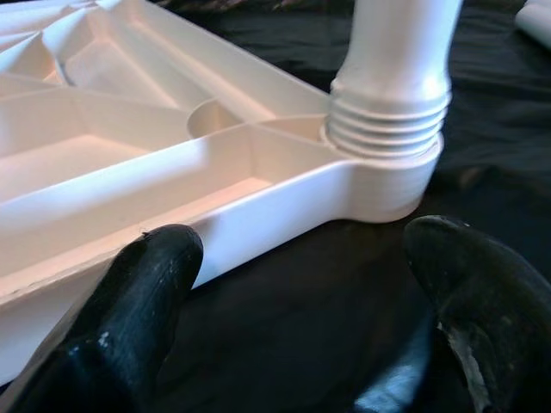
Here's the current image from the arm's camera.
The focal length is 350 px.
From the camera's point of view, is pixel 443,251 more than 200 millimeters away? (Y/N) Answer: N
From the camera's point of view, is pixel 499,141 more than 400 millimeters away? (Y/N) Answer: N
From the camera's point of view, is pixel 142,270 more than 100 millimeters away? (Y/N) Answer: N
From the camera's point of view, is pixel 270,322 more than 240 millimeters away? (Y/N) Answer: N
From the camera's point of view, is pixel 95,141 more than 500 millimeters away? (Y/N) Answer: N
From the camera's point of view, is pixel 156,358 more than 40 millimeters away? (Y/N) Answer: Y
